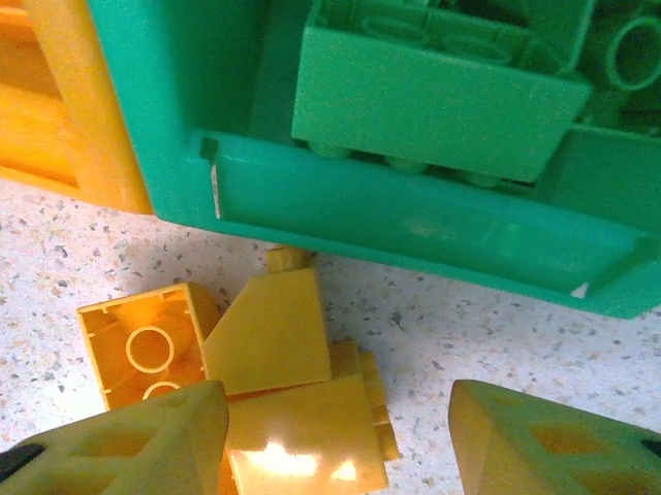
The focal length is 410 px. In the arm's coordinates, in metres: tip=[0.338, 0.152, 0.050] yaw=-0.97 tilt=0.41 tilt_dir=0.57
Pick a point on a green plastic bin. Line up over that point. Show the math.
Green plastic bin: pixel (205, 71)
Spot straight below the gripper: (337, 388)
Offset right in the image ≈ -0.024 m
Offset up in the image ≈ 0.069 m
Image right, in the arm's axes = (cos(yaw), sin(yaw)) = (cos(-0.97), sin(-0.97)) = (0.565, -0.825)
Image up, in the arm's axes = (-sin(yaw), cos(yaw)) = (0.825, 0.565)
Move = offset right × image right + offset up × image up = -0.024 × (0.565, -0.825) + 0.069 × (0.825, 0.565) = (0.043, 0.059) m
New position = tip + move = (0.338, 0.152) + (0.043, 0.059) = (0.381, 0.211) m
Length of the move = √(0.043² + 0.059²) = 0.073 m
Lined up before moving (within 0.02 m)? 0.073 ≥ 0.02, so no
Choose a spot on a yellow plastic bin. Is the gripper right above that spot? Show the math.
Yellow plastic bin: pixel (65, 144)
Spot straight below the gripper: (337, 388)
Offset right in the image ≈ -0.055 m
Offset up in the image ≈ 0.057 m
Image right, in the arm's axes = (cos(yaw), sin(yaw)) = (cos(-0.97), sin(-0.97)) = (0.565, -0.825)
Image up, in the arm's axes = (-sin(yaw), cos(yaw)) = (0.825, 0.565)
Move = offset right × image right + offset up × image up = -0.055 × (0.565, -0.825) + 0.057 × (0.825, 0.565) = (0.016, 0.078) m
New position = tip + move = (0.338, 0.152) + (0.016, 0.078) = (0.354, 0.230) m
Length of the move = √(0.016² + 0.078²) = 0.080 m
Lined up (within 0.02 m)? 0.080 ≥ 0.02, so no
